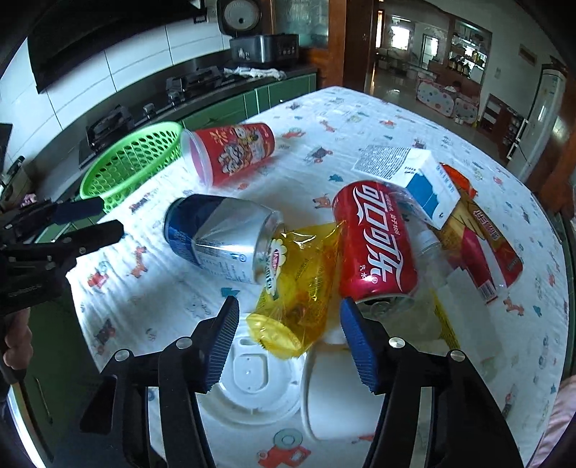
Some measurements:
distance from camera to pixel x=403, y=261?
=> 0.140 m
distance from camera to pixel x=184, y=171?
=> 0.314 m
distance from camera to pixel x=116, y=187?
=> 0.285 m
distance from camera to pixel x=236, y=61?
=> 0.763 m
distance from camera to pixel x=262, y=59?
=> 0.707 m
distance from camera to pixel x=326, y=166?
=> 0.299 m
